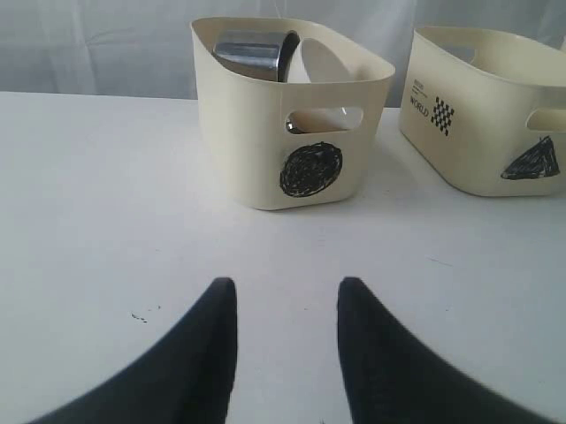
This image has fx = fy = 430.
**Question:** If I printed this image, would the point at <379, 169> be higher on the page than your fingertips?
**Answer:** Yes

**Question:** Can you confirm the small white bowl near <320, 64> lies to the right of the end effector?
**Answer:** Yes

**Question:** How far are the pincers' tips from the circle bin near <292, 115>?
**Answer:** Around 312mm

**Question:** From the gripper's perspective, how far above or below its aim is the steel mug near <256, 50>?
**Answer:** Up by 52mm

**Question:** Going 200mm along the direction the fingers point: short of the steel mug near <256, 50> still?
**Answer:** Yes

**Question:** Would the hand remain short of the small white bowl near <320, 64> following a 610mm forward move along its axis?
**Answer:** No

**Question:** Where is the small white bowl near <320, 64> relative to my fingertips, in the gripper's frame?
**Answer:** Right by 36mm, then up by 39mm, then forward by 345mm

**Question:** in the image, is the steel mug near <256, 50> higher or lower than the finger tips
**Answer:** Higher

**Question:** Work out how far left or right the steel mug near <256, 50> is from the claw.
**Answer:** Left by 26mm

